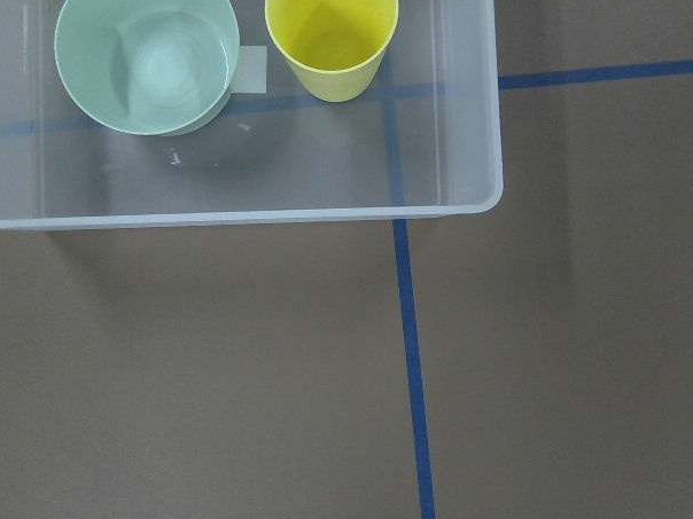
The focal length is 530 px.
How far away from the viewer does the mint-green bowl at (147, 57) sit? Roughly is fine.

39 cm.

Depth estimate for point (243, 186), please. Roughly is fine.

39 cm.

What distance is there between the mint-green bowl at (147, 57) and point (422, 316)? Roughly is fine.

27 cm.

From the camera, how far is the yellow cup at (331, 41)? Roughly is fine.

39 cm.

